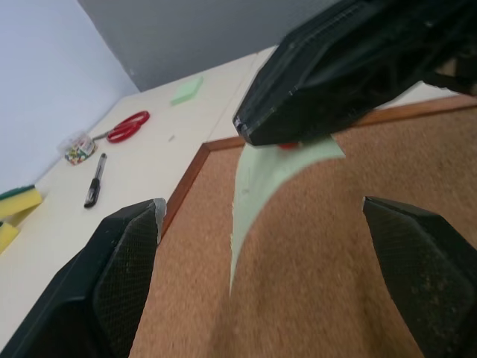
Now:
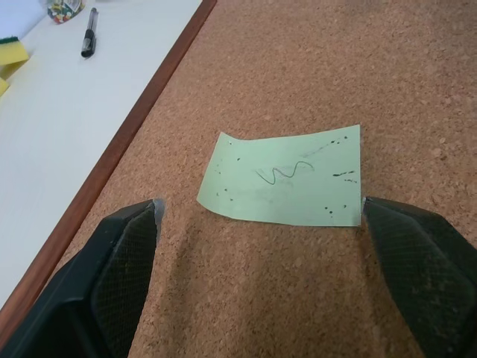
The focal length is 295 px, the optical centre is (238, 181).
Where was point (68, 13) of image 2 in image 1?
[82, 156]
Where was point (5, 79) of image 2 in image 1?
[15, 226]
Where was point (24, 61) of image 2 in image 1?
[37, 205]
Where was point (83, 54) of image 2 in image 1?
[85, 206]
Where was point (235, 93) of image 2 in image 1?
[210, 285]
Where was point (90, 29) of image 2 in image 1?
[96, 178]
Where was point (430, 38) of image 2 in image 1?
hidden
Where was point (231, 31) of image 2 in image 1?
[213, 202]
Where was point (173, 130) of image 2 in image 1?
[149, 326]
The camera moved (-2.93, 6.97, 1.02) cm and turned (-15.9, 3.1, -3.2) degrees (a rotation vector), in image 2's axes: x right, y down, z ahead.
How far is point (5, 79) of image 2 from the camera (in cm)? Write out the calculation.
In image 1: (15, 226)
Lens distortion: small
With the camera's turn undone = (15, 226) rotated by (15.9, -3.1, 3.2) degrees = (-12, 130)
Disparity in y = 130 − 79 = 51 px
Pixels from centre = 130 − 181 = -51 px
Depth = (focal length × move down − pixels from centre × move ahead) ÷ disparity = (295 × 6.97 − (-51) × 1.02) ÷ 51 = (2056.15 − (-52.02)) ÷ 51 = 2108.17 ÷ 51 = 41.3 cm
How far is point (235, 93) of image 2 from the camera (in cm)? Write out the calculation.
In image 1: (210, 285)
Lens distortion: small
With the camera's turn undone = (210, 285) rotated by (15.9, -3.1, 3.2) degrees = (192, 198)
Disparity in y = 198 − 93 = 105 px
Pixels from centre = 198 − 181 = 17 px
Depth = (focal length × move down − pixels from centre × move ahead) ÷ disparity = (295 × 6.97 − 17 × 1.02) ÷ 105 = (2056.15 − 17.34) ÷ 105 = 2038.81 ÷ 105 = 19.4 cm
